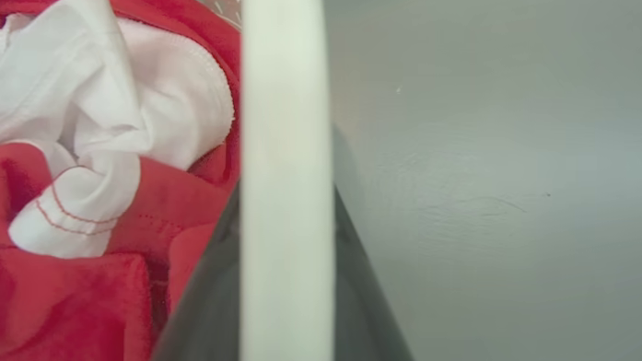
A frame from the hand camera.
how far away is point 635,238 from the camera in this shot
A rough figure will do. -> Around 0.20 metres
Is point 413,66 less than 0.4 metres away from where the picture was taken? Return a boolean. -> True
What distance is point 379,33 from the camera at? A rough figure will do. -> Around 0.23 metres
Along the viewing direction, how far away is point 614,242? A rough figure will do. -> Around 0.21 metres
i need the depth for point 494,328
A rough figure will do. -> Around 0.21 metres
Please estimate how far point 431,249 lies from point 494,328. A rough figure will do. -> Around 0.04 metres
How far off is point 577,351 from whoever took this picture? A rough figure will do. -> Around 0.21 metres
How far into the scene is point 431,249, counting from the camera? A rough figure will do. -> Around 0.22 metres
